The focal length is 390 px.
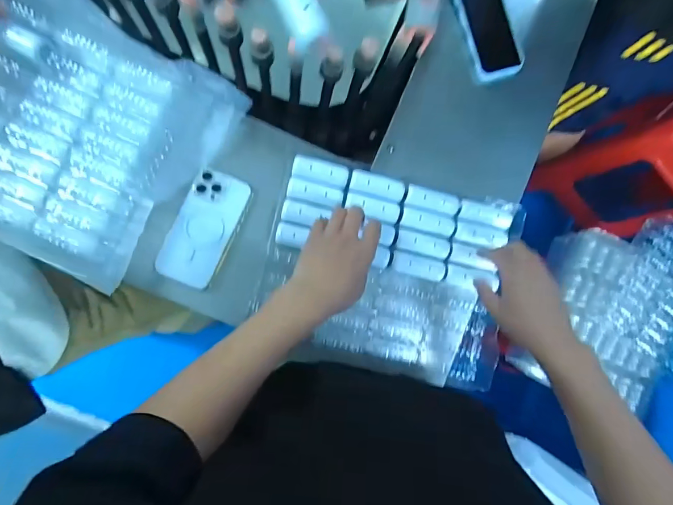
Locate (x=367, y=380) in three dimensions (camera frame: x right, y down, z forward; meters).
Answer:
(0.045, 0.186, 0.568)

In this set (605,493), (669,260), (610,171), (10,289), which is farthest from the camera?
(610,171)

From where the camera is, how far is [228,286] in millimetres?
559

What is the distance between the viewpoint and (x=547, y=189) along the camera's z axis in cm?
143.9

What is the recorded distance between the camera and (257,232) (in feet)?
1.847

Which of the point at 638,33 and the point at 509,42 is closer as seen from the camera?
the point at 509,42

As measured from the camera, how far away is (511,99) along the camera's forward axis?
0.627 m

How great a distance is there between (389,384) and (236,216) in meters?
0.325

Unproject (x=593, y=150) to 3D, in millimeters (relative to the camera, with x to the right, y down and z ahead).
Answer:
(840, -331, 1273)

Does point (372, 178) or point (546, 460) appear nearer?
point (372, 178)

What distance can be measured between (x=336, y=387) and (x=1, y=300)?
0.425 meters

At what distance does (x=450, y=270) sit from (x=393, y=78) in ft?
0.949

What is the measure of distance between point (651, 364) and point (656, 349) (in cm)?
3.8

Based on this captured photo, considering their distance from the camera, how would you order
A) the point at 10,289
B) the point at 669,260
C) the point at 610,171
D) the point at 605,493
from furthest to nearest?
the point at 610,171
the point at 669,260
the point at 10,289
the point at 605,493

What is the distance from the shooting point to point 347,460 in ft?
1.771

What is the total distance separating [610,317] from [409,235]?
62.1cm

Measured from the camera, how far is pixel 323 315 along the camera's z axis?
1.351 feet

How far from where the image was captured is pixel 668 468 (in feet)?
1.100

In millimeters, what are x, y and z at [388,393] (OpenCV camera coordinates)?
(74, 201, 558)

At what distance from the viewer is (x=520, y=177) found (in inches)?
24.72

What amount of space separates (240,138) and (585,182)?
4.166 feet

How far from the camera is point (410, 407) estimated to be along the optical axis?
0.542m

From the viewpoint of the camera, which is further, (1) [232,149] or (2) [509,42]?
(2) [509,42]
